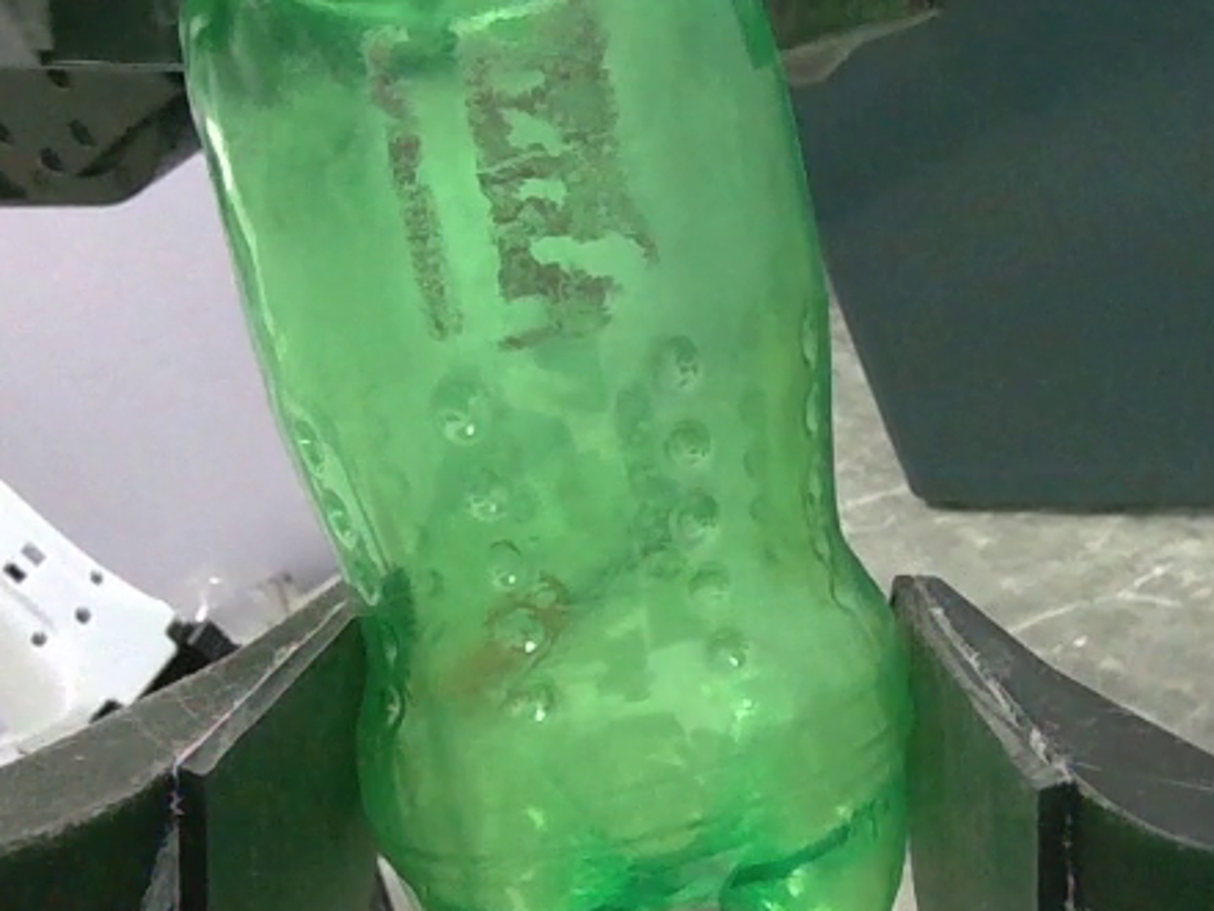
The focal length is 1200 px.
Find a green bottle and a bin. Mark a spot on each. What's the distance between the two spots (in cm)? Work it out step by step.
Green bottle: at (491, 92), depth: about 10.6 cm
Bin: at (1074, 147), depth: about 48.0 cm
Gap across the image: about 19.1 cm
Depth gap = 48.0 - 10.6 = 37.4 cm
Total distance = sqrt(gap across the image^2 + depth gap^2) = sqrt(19.1^2 + 37.4^2) = 42.0 cm
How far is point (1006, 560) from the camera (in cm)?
60.3
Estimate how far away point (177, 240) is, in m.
0.708
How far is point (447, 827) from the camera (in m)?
0.114
